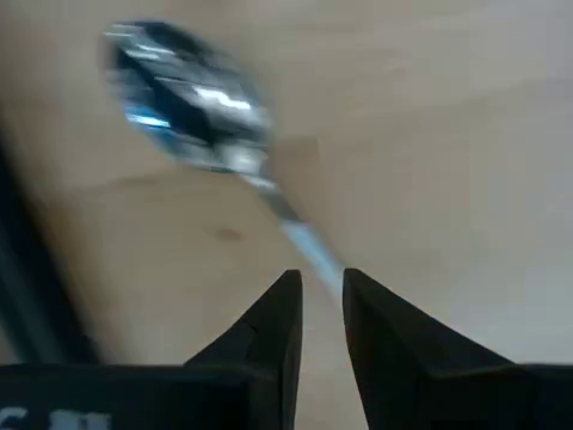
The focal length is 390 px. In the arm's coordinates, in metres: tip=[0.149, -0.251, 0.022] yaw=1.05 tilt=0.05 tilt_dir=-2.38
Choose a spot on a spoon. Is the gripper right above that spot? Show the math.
Spoon: pixel (195, 106)
Where the gripper would land: (313, 233)
Error right in the image ≈ -0.039 m
Error up in the image ≈ 0.047 m
Image right, in the arm's axes = (cos(yaw), sin(yaw)) = (cos(1.05), sin(1.05)) = (0.498, 0.867)
Image up, in the arm's axes = (-sin(yaw), cos(yaw)) = (-0.867, 0.498)
Move = error right · image right + error up · image up = -0.039 · (0.498, 0.867) + 0.047 · (-0.867, 0.498) = (-0.060, -0.010) m
Target = tip + move = (0.149, -0.251) + (-0.060, -0.010) = (0.089, -0.261) m
Length of the move = √((-0.060)² + (-0.010)²) = 0.061 m
Lined up (within 0.02 m)? 0.061 ≥ 0.02, so no
